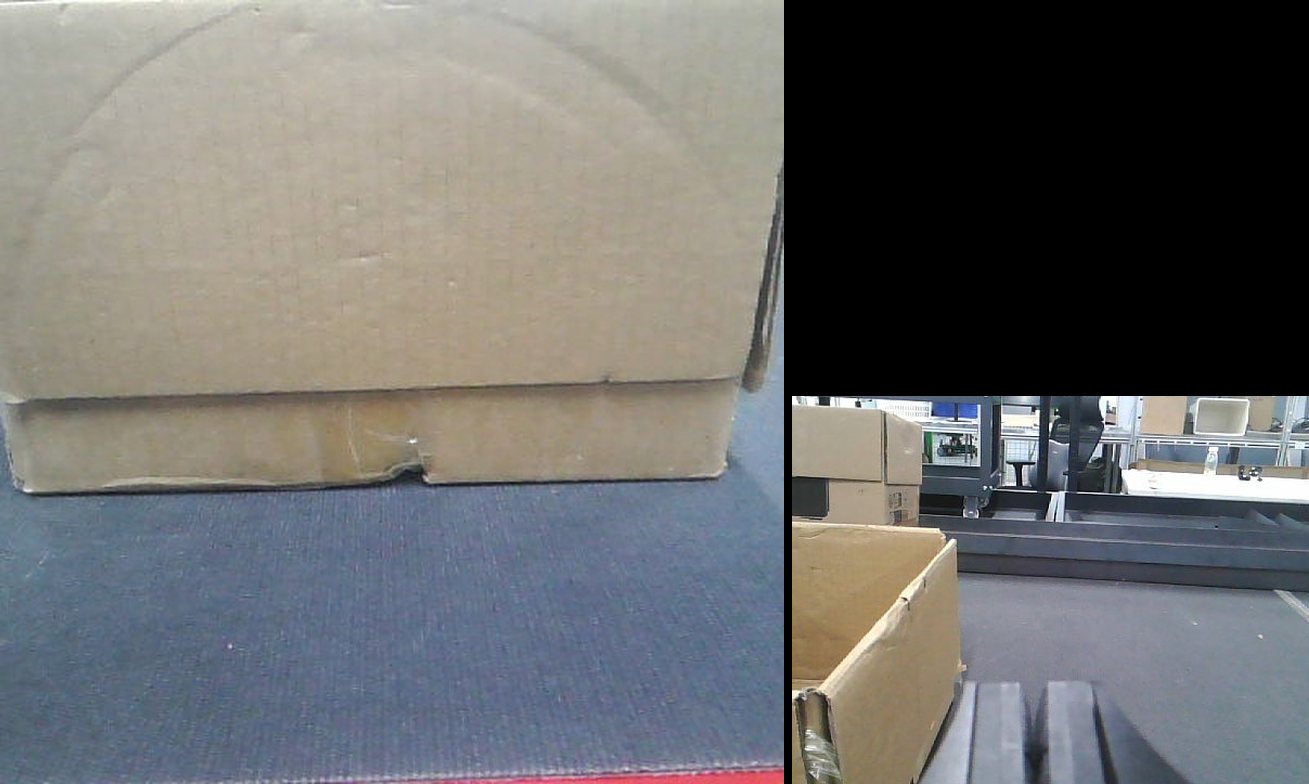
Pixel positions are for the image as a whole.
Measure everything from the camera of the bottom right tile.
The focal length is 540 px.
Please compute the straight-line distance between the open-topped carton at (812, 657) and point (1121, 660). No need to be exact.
393 mm
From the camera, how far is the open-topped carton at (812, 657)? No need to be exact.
622 mm
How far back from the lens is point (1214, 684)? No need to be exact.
693 mm
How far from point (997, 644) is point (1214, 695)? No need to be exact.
296 mm
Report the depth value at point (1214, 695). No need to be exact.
668 mm
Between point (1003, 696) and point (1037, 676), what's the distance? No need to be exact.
601 mm
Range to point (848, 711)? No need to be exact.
295 mm
